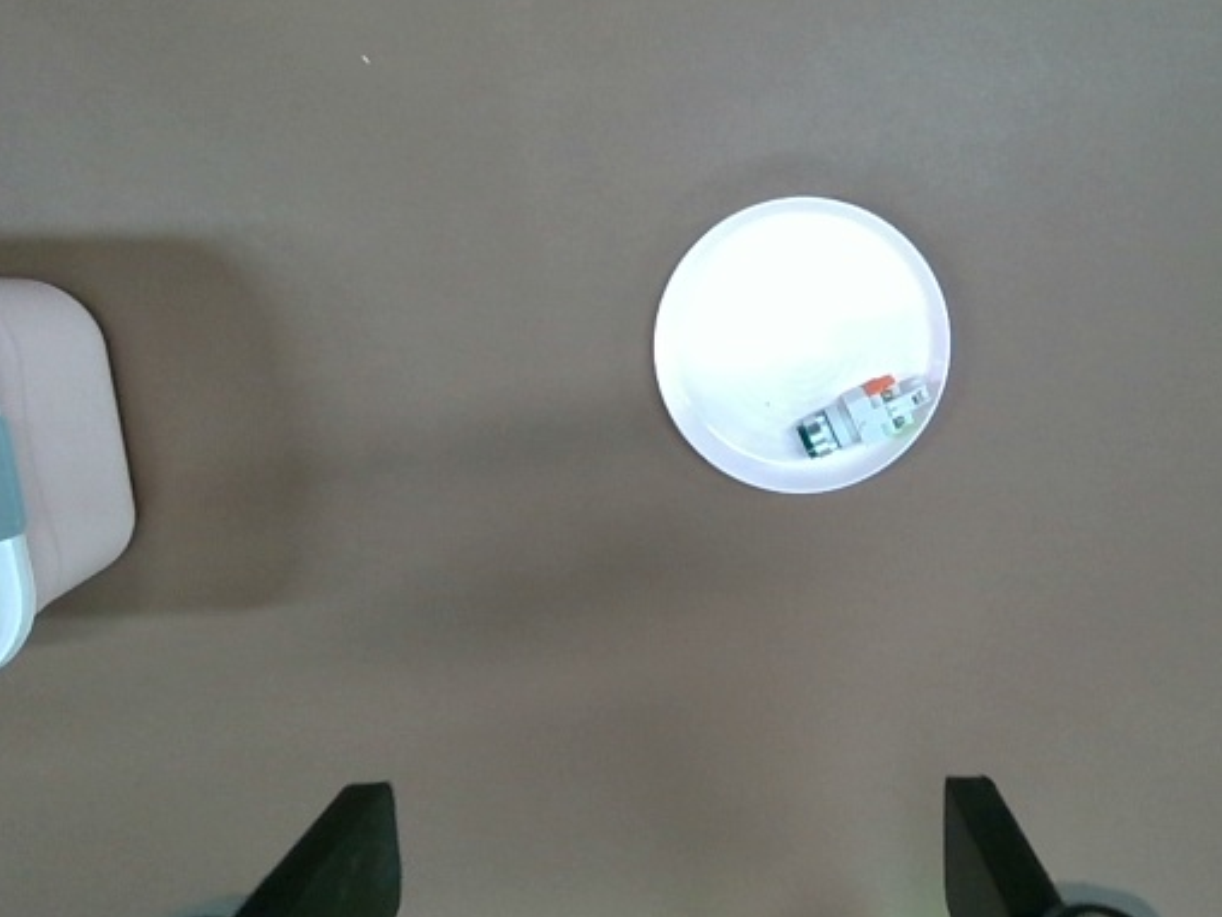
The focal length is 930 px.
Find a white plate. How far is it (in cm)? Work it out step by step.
Pixel: (804, 299)
Edge pixels: (802, 198), (802, 492)
Size in pixels = 492 - 198 = 294 px
Actual size ≈ 18.4 cm
Distance = focal length × actual size / size in pixels = 930 × 18.4 / 294 = 58.2 cm
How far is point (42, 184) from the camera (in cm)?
58.7
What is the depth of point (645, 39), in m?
0.559
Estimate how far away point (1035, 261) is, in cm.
58.2
